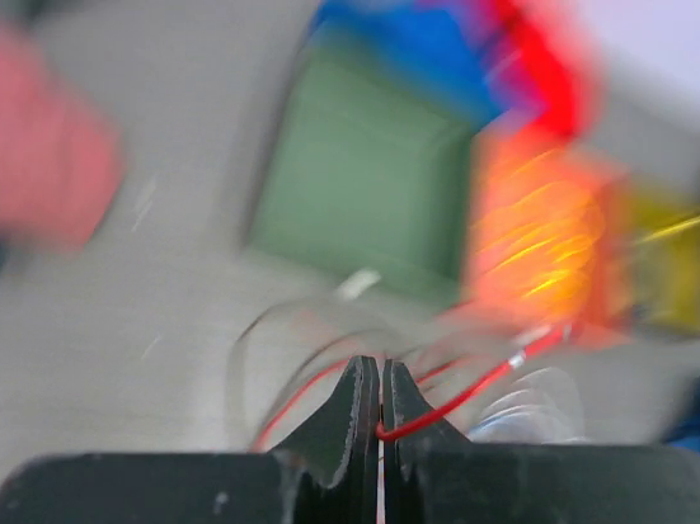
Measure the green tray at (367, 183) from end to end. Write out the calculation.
Actual size ≈ 18.6 cm
Edges: (280, 139), (468, 193)
Apparent size = √((468 − 280)² + (193 − 139)²) = 196 px
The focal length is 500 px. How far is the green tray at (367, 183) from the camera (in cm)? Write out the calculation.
Depth = focal length × actual size / apparent size = 500 × 18.6 / 196 = 47.4 cm
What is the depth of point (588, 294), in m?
0.559
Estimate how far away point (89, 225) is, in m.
0.349
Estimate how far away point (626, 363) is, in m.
0.595
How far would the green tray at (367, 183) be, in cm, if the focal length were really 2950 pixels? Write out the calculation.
Depth = focal length × actual size / apparent size = 2950 × 18.6 / 196 = 279.9 cm
